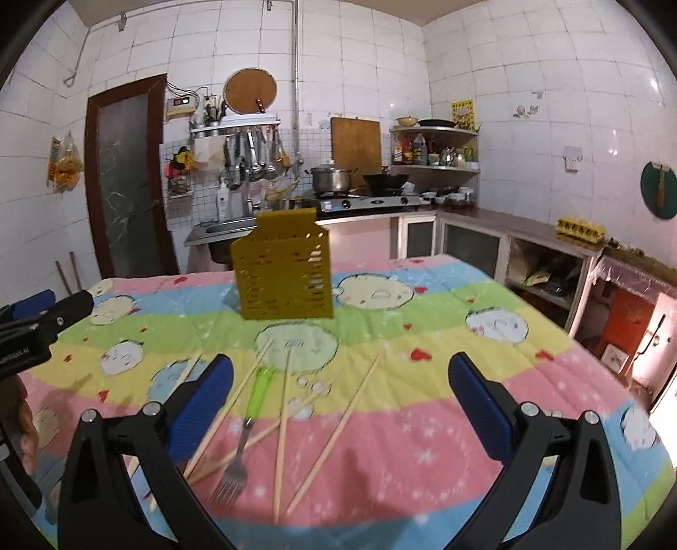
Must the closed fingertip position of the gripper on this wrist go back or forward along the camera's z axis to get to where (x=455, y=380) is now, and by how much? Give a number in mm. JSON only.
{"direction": "back", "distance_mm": 31}

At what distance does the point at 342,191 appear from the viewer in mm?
1488

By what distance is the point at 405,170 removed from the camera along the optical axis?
2.038 m

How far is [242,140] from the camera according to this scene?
140.9 centimetres

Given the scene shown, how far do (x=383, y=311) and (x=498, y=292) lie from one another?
0.218 m

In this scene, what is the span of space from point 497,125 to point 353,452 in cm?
221.2

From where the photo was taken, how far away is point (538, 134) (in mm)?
1207

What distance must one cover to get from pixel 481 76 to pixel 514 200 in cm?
108.2

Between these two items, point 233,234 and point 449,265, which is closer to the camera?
point 449,265

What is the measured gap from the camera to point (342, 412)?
0.760ft

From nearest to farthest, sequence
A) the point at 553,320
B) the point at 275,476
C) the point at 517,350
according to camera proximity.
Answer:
the point at 275,476 → the point at 517,350 → the point at 553,320

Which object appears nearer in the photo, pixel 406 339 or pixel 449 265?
pixel 406 339

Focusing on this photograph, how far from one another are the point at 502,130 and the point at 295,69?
1599 mm

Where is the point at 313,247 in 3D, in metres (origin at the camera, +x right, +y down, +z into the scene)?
(-0.037, -0.044, 0.375)

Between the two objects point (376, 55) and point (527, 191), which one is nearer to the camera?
point (527, 191)

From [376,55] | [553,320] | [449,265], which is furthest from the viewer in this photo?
[376,55]

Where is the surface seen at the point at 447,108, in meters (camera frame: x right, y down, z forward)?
(0.979, -1.526, 1.839)

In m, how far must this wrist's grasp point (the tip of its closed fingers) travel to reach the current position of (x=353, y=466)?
0.127

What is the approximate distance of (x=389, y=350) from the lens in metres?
0.316

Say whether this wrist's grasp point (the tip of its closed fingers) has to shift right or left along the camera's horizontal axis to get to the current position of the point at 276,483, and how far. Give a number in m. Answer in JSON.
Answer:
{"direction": "left", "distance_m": 0.052}

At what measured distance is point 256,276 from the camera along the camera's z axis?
38.9 centimetres

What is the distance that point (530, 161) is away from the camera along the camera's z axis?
1340 millimetres

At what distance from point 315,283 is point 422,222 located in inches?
54.92

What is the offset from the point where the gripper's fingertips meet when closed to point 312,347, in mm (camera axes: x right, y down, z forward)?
(-36, 55, 206)

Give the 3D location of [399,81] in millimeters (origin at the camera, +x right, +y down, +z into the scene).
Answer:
(532, -1747, 1786)

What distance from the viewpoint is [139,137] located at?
3.767 feet

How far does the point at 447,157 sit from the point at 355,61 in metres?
1.092
